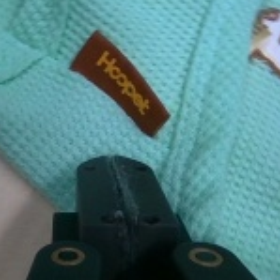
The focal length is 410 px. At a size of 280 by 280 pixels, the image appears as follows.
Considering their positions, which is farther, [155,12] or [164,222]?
[155,12]

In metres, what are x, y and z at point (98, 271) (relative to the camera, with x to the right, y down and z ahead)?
(-0.007, 0.021, 0.064)

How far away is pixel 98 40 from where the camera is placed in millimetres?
99

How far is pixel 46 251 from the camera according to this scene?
0.069 metres

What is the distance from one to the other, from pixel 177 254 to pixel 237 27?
0.063 meters

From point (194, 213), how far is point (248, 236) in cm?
1.4

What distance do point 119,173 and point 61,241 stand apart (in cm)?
2.2

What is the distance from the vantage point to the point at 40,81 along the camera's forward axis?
96mm

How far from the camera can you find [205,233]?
9.5cm

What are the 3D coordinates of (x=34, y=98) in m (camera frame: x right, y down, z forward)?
(-0.025, -0.010, 0.094)

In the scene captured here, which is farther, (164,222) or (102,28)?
(102,28)

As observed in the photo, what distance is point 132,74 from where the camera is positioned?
99 millimetres

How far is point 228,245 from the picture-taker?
3.78 inches

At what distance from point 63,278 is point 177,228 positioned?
2.4 centimetres

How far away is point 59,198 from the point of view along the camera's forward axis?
91mm

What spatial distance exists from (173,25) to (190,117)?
0.024 metres

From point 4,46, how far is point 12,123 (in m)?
0.020

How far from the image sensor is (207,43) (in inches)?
4.13

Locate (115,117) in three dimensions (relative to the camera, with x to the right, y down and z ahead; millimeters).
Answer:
(-6, -5, 98)

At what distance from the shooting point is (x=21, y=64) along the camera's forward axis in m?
0.096
